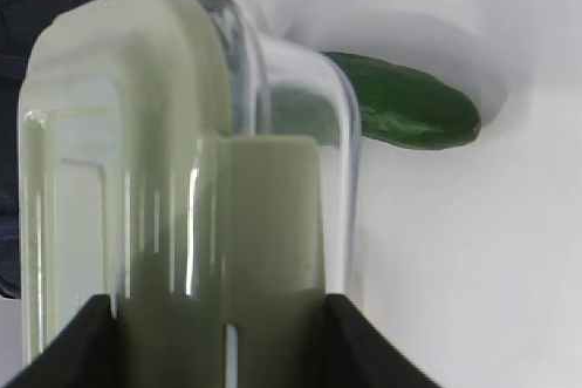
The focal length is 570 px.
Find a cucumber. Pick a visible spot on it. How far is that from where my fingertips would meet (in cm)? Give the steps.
Where the fingertips would meet: at (216, 333), depth ≈ 12.1 cm
Cucumber: at (412, 110), depth ≈ 26.4 cm
Ahead = object depth - fingertip depth = 26.4 - 12.1 = 14.3 cm
Right of the fingertips ≈ 8.8 cm
Down from the fingertips ≈ -7.2 cm
Distance = sqrt(ahead^2 + right^2 + down^2) = sqrt(14.3^2 + 8.8^2 + (-7.2)^2) = 18.3 cm
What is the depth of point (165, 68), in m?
0.104
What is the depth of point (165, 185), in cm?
10.2
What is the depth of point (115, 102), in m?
0.110
